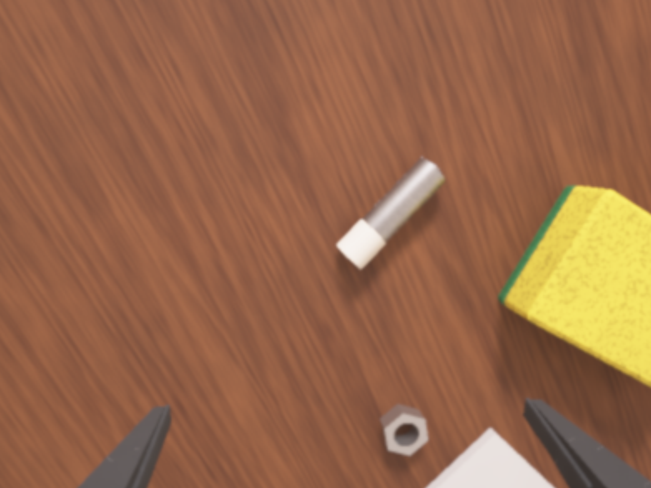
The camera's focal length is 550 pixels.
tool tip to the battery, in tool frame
right by 0.027 meters, up by 0.014 meters, forward by 0.118 meters
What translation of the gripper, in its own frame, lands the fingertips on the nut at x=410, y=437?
right by 0.041 meters, down by 0.094 meters, forward by 0.118 meters
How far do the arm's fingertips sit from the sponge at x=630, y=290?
0.166 meters
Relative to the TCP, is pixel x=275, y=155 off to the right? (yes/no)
no
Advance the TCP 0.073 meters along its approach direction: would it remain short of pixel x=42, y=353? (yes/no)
yes
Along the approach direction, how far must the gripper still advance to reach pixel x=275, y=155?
0.131 meters
